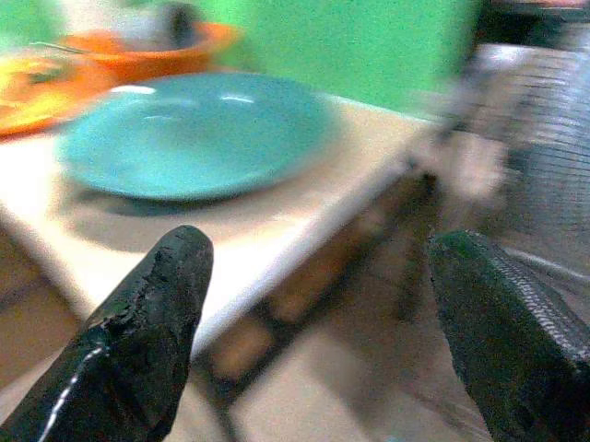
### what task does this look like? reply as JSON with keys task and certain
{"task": "possibly handling dishes on a table", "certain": false}

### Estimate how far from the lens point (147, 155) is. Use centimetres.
30.6cm

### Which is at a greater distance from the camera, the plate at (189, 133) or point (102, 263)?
the plate at (189, 133)

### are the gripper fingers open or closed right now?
The gripper fingers are open with nothing between them.

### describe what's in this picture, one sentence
A blurry wrist-camera view past two black gripper fingers shows a pale table with a teal plate and orange dishes, a green backdrop behind it and a grey metallic-looking object off to the right.

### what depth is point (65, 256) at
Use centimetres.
23.0cm

